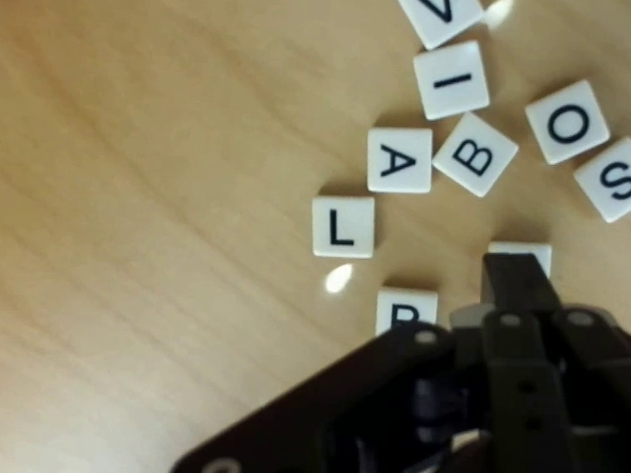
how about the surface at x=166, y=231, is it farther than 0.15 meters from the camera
yes

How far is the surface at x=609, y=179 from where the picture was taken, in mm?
164 millimeters

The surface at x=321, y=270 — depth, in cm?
19.5 centimeters

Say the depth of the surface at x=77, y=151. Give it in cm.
20.1 centimeters

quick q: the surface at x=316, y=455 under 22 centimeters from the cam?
yes

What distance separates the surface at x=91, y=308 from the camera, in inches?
8.5 inches

